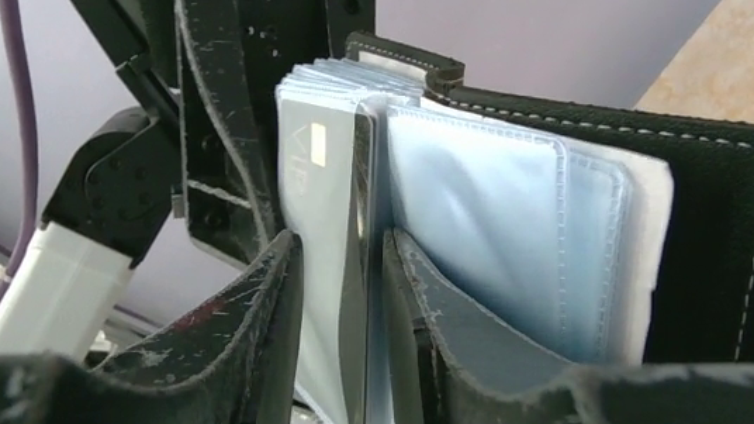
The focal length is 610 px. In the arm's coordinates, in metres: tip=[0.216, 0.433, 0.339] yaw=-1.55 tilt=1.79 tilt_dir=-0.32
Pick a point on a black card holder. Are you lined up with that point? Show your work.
Black card holder: pixel (735, 159)
Spot straight below the gripper: (344, 240)
Offset right in the picture ≈ 0.070 m
Offset up in the picture ≈ -0.047 m (measured in the arm's xy plane; from this camera angle, the point appears above the landing spot)
Picture right, in the arm's axes = (cos(yaw), sin(yaw)) = (cos(-1.55), sin(-1.55)) = (0.021, -1.000)
Picture up, in the arm's axes = (-sin(yaw), cos(yaw)) = (1.000, 0.021)
Move = offset right · picture right + offset up · picture up = 0.070 · (0.021, -1.000) + (-0.047) · (1.000, 0.021) = (-0.046, -0.071) m
New position = tip + move = (0.216, 0.433) + (-0.046, -0.071) = (0.170, 0.362) m
Length of the move = √((-0.046)² + (-0.071)²) = 0.085 m
Lined up (within 0.02 m)? 0.085 ≥ 0.02, so no
